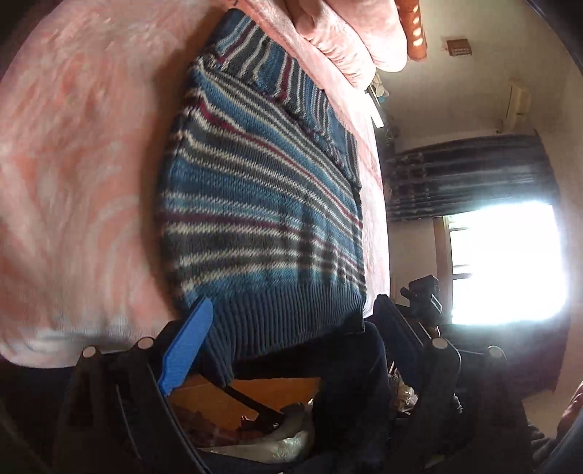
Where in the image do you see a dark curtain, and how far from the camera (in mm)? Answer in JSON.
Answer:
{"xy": [470, 175], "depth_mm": 2088}

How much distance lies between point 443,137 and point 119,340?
3539mm

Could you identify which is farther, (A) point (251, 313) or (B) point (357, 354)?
(B) point (357, 354)

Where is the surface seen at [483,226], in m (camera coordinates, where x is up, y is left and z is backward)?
(0.155, -2.385, -2.033)

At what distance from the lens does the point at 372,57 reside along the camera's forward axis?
2.212ft

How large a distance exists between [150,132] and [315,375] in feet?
1.600

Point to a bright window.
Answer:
(507,262)

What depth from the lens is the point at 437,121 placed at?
2.224m

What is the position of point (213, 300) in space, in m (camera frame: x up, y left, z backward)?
(-0.054, 0.070, -0.185)

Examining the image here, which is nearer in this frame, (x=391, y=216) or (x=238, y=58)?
(x=238, y=58)

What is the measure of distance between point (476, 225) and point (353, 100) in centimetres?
242.7

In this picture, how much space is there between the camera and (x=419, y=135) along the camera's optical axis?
8.434 feet

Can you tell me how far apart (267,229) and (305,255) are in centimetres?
8.7

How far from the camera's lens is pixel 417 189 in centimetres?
249.0

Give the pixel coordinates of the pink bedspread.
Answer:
[80, 175]

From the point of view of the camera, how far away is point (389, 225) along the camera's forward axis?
2678 mm

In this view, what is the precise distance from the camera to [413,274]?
94.32 inches

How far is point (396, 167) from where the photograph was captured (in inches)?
105.68

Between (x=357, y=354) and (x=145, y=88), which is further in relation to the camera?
(x=357, y=354)

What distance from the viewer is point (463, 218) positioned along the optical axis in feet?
7.223
